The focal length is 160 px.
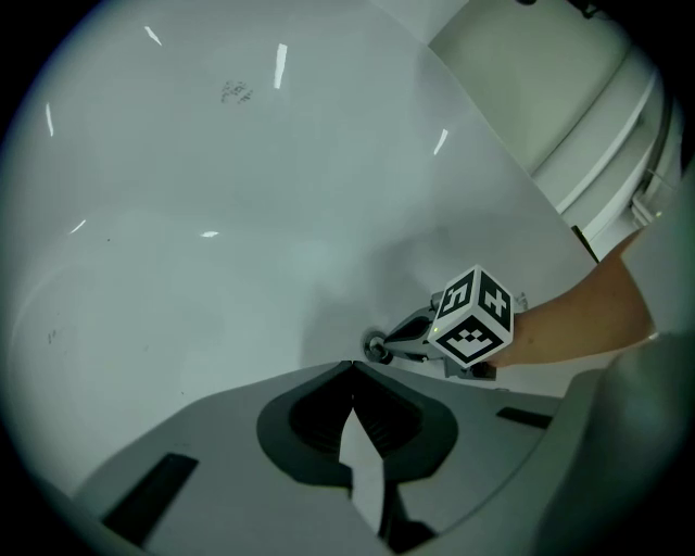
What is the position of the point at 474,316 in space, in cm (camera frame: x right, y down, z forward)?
(11.7, 3.7, 13.1)

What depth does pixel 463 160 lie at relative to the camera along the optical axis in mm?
347

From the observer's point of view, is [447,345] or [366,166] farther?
[366,166]

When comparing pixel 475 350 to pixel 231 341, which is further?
pixel 231 341

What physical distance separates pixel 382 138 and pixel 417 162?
101mm

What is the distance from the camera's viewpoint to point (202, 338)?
222mm

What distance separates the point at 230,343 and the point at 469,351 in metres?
0.352

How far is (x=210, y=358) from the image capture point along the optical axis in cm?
22.1

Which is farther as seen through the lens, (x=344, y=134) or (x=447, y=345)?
(x=344, y=134)

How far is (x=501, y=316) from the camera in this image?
12.7cm

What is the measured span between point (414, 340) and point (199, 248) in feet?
1.320

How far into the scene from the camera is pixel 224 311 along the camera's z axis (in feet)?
0.806

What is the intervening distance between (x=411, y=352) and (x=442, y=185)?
1.292 ft

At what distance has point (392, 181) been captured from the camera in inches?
13.17

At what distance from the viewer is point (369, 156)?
30.9 centimetres

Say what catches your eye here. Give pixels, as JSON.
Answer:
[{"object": "drain stopper", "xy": [375, 349]}, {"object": "white fixture", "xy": [596, 139]}]

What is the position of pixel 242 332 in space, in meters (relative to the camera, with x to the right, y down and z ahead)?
(-0.188, 0.097, 0.252)

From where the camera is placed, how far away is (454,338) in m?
0.148
